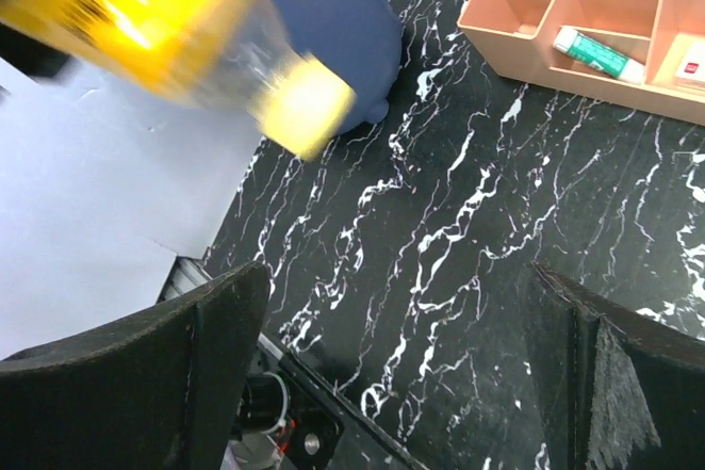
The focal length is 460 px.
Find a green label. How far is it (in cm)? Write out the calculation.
Location: (600, 57)
Opposite edges: (572, 43), (622, 69)
Span in pixels = sqrt((622 - 572)^2 + (69 - 43)^2) = 56 px
Actual span: about 4.6 cm
Distance = focal length * actual span / span in pixels = 460 * 4.6 / 56 = 37.8 cm
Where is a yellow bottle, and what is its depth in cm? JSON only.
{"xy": [169, 19], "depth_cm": 13.6}
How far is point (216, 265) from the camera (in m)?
0.674
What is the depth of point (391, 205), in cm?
52.1
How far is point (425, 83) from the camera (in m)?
0.540
